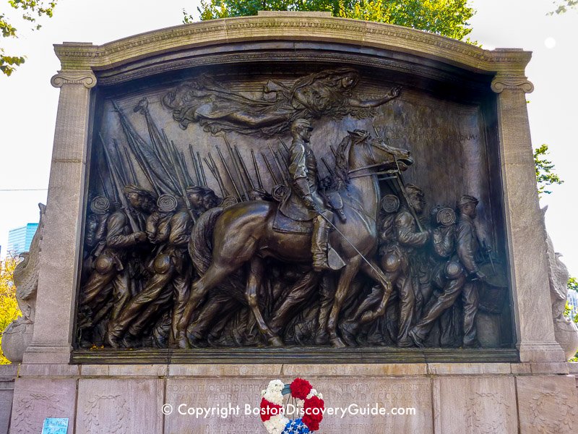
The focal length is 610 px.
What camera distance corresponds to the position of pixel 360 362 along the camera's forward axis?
9.38 m

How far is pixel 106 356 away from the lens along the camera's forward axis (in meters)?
9.55

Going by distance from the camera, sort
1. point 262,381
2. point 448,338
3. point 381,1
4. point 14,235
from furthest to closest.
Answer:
1. point 14,235
2. point 381,1
3. point 448,338
4. point 262,381

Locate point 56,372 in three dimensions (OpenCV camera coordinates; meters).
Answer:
(-3.51, 2.34, 9.27)

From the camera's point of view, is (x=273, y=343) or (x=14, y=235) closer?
(x=273, y=343)

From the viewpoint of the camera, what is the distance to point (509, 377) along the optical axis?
9.20 m

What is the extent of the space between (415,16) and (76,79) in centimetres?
1426

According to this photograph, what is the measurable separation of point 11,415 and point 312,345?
4719 millimetres

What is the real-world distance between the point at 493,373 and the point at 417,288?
2046 mm

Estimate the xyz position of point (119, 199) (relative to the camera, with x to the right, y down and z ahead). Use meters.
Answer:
(-3.10, -0.32, 11.25)

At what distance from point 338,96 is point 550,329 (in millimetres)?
5544

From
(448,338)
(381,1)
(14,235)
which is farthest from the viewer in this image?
(14,235)

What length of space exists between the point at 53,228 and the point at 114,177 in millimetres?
1724

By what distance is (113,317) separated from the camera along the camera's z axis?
34.3 feet

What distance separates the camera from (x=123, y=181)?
11.4 meters

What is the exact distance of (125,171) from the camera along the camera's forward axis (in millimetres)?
11430

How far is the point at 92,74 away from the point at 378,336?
6.81 metres

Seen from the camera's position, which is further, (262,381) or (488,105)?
(488,105)

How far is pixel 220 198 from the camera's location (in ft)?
37.1

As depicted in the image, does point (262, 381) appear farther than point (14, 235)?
No

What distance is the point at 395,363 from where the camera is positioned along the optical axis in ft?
30.6

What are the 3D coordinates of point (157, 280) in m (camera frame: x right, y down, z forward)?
(-2.23, 1.07, 10.43)

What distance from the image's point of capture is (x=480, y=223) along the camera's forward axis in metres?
11.2
